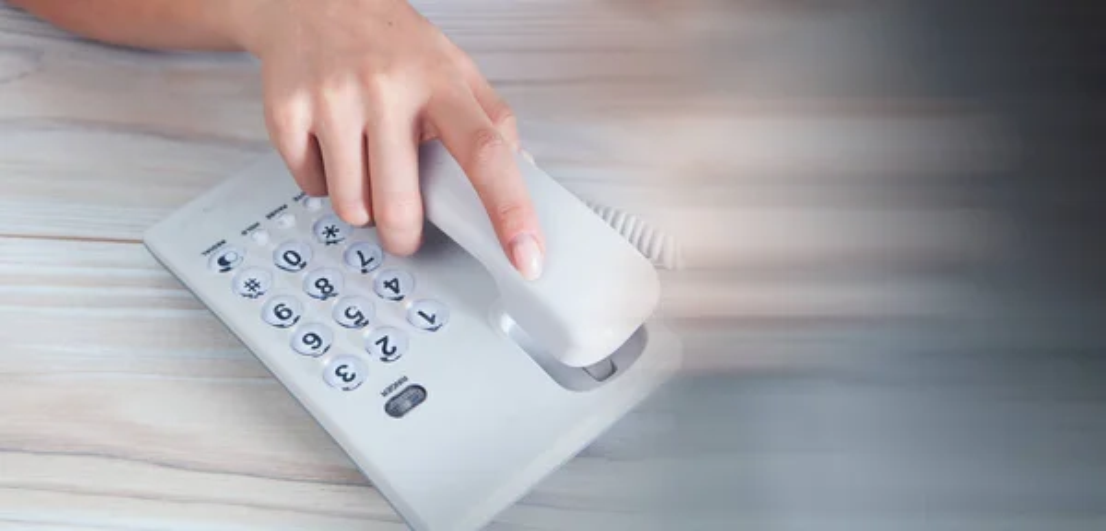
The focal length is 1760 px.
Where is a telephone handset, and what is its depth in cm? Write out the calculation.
Position in the image: (574, 266)
Edges: (421, 161), (635, 330)
Size in pixels = √((635 - 421)² + (330 - 161)²) = 273 px
Actual size ≈ 13.5 cm
Depth = focal length × actual size / size in pixels = 1760 × 13.5 / 273 = 87.0 cm
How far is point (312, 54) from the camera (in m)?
0.963
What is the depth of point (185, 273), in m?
0.933
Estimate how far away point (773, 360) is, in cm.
86.1
